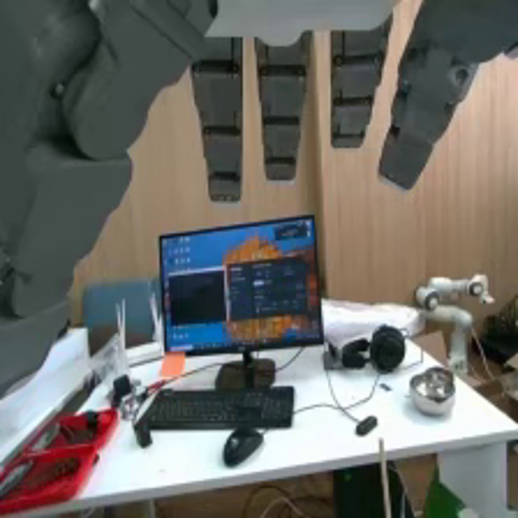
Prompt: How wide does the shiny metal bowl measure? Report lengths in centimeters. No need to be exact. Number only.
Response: 11

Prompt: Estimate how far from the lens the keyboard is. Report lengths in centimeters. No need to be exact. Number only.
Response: 90

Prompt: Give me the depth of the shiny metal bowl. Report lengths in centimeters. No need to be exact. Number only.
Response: 81

